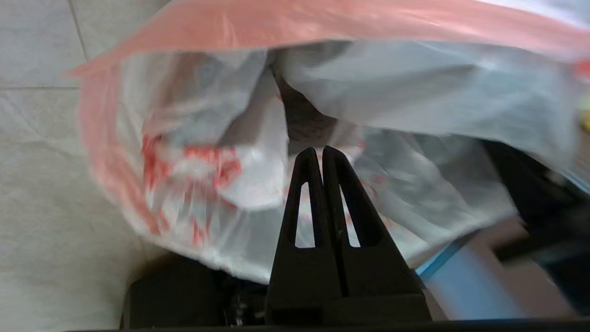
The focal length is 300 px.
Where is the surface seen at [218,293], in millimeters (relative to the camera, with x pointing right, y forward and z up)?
(-125, 503, -208)

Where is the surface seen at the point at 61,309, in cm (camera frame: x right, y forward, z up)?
(-50.1, 64.2, -30.2)

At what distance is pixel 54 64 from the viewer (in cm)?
33.2

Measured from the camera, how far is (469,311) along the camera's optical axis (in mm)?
1185

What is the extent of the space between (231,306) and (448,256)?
1159mm

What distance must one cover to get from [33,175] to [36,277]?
10.47 inches

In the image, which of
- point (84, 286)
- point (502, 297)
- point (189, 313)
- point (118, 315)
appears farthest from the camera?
point (502, 297)

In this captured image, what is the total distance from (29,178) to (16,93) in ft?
0.45

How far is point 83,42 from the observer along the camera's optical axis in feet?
1.07

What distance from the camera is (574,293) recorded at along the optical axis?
15.8 cm

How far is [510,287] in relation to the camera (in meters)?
1.09

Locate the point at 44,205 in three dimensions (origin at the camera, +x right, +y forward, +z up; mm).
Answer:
(-382, 456, -55)

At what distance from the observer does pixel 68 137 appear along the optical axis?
1.298ft

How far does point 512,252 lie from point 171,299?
0.53 m

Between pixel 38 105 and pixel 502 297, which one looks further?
pixel 502 297

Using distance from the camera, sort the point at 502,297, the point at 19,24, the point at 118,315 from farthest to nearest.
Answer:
the point at 502,297, the point at 118,315, the point at 19,24

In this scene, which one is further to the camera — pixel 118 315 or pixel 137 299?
pixel 118 315

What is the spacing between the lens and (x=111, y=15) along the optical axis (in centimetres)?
31.6

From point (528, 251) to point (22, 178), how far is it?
1.875ft

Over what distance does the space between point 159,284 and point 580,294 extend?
60.7cm

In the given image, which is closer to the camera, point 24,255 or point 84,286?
point 24,255

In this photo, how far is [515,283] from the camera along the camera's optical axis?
108.2 centimetres

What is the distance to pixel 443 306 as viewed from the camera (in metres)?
1.27
